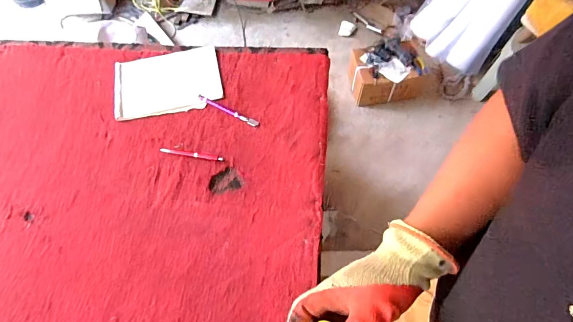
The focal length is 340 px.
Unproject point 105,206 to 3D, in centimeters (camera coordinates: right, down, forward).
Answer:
(-38.0, 9.7, 71.7)

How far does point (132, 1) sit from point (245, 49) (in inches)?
72.64

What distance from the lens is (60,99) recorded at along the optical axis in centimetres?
85.6

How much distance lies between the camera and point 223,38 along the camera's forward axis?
214.1cm

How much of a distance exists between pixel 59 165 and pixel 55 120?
0.135m

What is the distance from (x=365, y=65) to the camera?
171.3 centimetres

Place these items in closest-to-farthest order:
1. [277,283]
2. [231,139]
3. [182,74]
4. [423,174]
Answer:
[277,283] < [231,139] < [182,74] < [423,174]

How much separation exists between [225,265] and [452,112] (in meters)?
1.570

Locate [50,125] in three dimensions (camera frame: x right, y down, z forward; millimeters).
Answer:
(-561, -84, 812)

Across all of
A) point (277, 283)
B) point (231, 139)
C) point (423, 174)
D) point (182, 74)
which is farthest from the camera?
point (423, 174)

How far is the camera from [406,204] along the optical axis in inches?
61.10

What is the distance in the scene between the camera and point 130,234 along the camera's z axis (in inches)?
26.78

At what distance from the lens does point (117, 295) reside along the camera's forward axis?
62.6 cm

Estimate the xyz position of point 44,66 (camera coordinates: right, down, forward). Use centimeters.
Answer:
(-64.7, -25.3, 91.2)

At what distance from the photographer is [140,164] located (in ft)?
2.489

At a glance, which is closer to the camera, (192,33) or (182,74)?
(182,74)

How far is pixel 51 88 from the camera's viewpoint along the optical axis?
0.874 metres

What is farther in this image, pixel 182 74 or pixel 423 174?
pixel 423 174

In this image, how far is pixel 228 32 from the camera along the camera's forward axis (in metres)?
2.143

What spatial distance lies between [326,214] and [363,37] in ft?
3.766

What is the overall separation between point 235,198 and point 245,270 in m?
0.150

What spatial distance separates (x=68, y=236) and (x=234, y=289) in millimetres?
370

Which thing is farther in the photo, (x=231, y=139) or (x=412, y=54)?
(x=412, y=54)
